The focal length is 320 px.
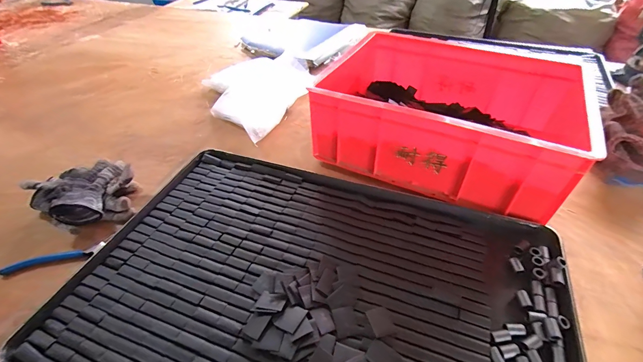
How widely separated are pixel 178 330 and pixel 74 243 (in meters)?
0.25

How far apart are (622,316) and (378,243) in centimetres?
29.9

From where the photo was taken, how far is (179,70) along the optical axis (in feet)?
3.02

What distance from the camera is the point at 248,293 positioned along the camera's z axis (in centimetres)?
40.1

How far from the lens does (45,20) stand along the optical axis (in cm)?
117.3

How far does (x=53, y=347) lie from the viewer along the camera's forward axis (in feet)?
1.18

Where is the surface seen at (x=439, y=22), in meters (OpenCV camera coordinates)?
(0.778, -1.039, 2.113)

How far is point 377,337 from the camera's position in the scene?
35.7 centimetres

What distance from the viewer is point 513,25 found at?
2.00 metres

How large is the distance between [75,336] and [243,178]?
302mm

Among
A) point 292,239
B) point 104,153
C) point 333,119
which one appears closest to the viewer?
point 292,239

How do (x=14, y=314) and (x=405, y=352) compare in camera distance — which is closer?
(x=405, y=352)

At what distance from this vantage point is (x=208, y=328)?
0.37 m

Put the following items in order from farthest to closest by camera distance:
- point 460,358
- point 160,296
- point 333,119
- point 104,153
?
1. point 104,153
2. point 333,119
3. point 160,296
4. point 460,358

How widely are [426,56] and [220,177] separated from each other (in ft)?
1.56

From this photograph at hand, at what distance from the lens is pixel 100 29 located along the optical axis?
118.9 centimetres

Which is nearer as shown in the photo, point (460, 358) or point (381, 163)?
point (460, 358)

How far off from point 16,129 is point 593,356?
3.632 ft

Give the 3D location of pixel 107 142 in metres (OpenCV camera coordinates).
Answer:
(-0.454, -0.082, 0.682)

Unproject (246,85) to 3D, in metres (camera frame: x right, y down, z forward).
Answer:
(-0.198, -0.253, 0.850)

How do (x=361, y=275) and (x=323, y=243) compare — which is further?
(x=323, y=243)

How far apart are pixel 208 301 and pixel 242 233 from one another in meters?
0.11

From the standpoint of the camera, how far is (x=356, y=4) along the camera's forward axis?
7.107 ft
